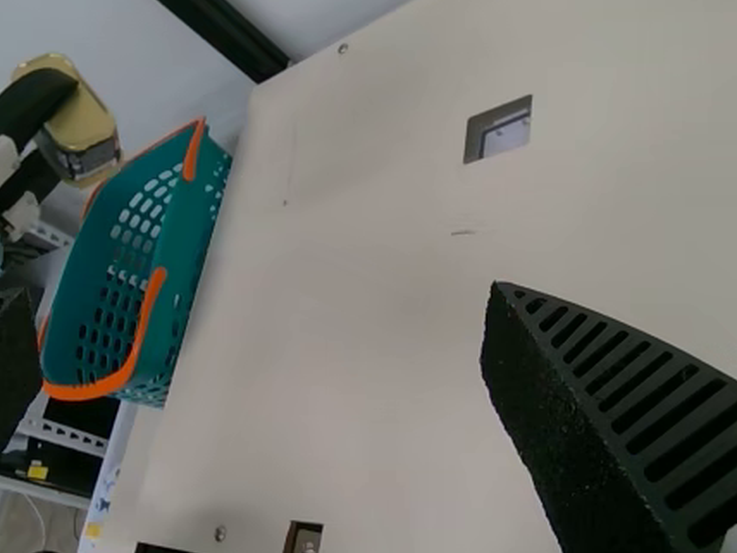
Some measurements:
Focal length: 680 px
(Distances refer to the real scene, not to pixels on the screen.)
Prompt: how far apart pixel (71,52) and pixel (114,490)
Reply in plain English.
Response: Straight line: 0.66 m.

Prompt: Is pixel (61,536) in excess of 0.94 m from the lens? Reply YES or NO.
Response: YES

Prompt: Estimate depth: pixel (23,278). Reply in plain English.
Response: Its depth is about 1.37 m.

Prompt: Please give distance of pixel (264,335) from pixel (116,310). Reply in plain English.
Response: Around 0.39 m, point to point.

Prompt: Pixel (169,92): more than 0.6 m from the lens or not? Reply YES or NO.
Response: YES

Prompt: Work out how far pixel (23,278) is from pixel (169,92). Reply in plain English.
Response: Approximately 0.62 m.

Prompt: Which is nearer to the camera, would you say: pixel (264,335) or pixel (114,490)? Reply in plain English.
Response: Pixel (264,335) is closer.

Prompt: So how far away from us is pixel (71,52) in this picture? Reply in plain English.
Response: Around 0.97 m.

